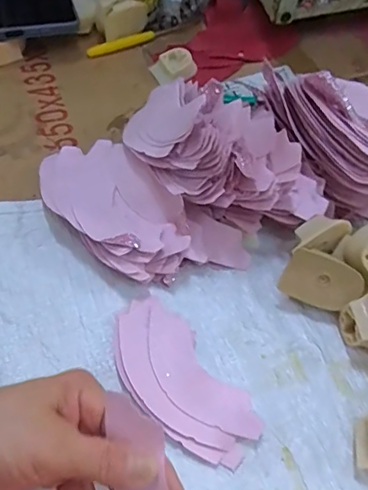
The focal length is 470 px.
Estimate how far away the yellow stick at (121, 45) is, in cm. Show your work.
Opposite edges: (86, 54), (155, 35)
Physical span ≈ 7.9 cm
Span in pixels = √((155 − 86)² + (54 − 35)²) = 72 px
Depth = focal length × physical span / span in pixels = 470 × 7.9 / 72 = 51.6 cm
